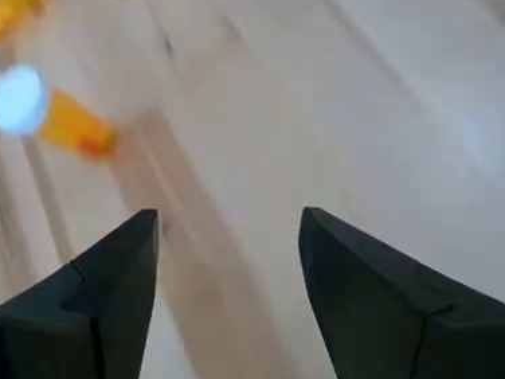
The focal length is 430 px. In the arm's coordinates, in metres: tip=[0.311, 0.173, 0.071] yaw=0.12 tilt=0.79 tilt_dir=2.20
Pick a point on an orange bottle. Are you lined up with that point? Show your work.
Orange bottle: at (32, 109)
Going straight down, the gripper lands at: (300, 251)
Offset right in the image ≈ -0.083 m
Offset up in the image ≈ 0.050 m
Image right, in the arm's axes = (cos(yaw), sin(yaw)) = (cos(0.12), sin(0.12)) = (0.993, 0.120)
Image up, in the arm's axes = (-sin(yaw), cos(yaw)) = (-0.120, 0.993)
Move = offset right · image right + offset up · image up = -0.083 · (0.993, 0.120) + 0.050 · (-0.120, 0.993) = (-0.088, 0.040) m
Target = tip + move = (0.311, 0.173) + (-0.088, 0.040) = (0.223, 0.213) m
Length of the move = √((-0.088)² + 0.040²) = 0.097 m
Lined up (within 0.02 m)? 0.097 ≥ 0.02, so no
